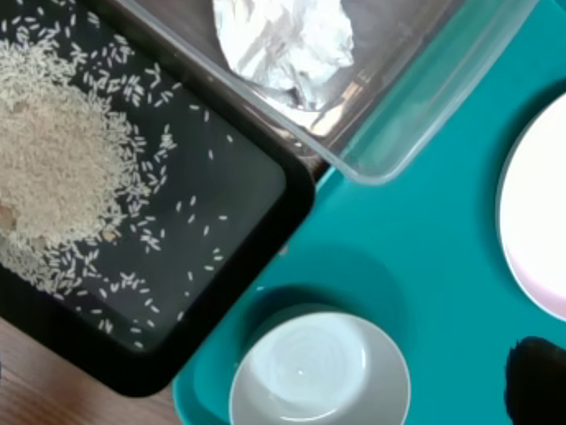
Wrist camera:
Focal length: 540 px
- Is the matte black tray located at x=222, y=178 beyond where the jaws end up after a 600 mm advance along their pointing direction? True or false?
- False
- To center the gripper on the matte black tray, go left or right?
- My answer: left.
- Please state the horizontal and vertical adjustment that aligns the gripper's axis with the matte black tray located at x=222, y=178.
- Shift 22 mm to the left and 93 mm down.
